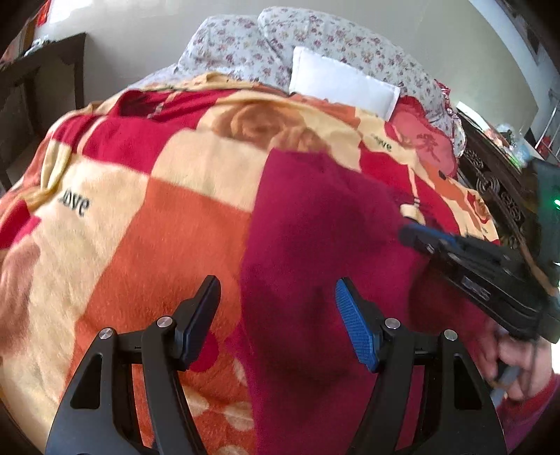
Prompt: What is the distance between the camera and the patterned blanket near (158, 227)?
Response: 157 millimetres

Prompt: Seen from the camera, which is farther off, the dark red garment near (315, 227) or the white pillow near (343, 83)?
Response: the white pillow

Prompt: i need the depth for point (219, 384)
Response: 117 millimetres

Prompt: Find the distance between the patterned blanket near (158, 227) and the dark red garment near (315, 227).
Response: 124 millimetres

Prompt: Given point (314, 341) and point (351, 301), return the one farther from the camera.
Response: point (314, 341)

